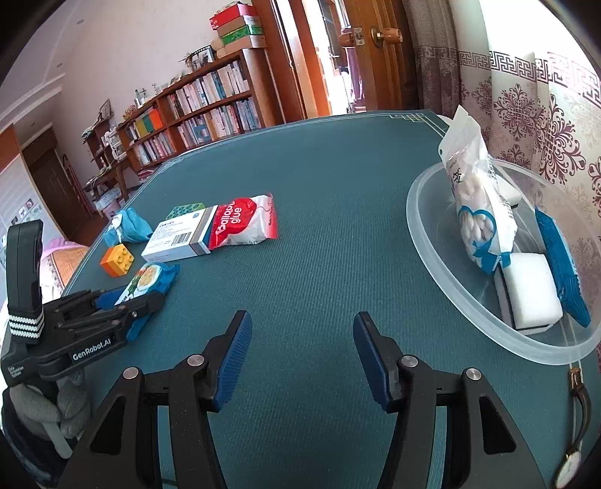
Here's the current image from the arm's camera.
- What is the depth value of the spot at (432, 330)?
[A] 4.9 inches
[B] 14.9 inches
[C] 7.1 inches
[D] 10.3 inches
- A
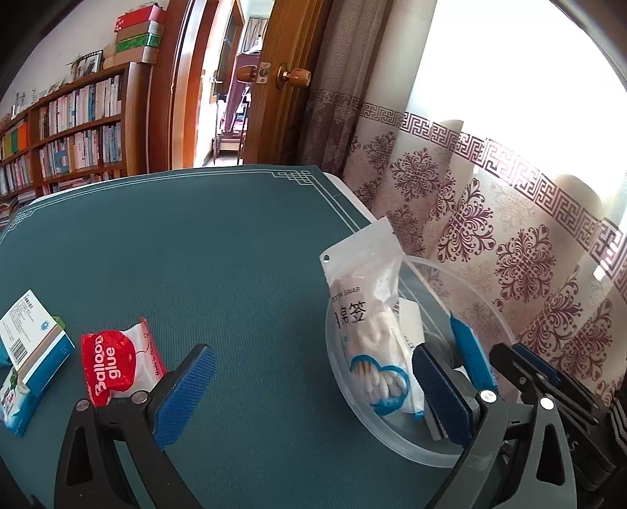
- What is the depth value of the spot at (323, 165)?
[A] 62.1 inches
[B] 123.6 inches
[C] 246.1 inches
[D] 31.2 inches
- D
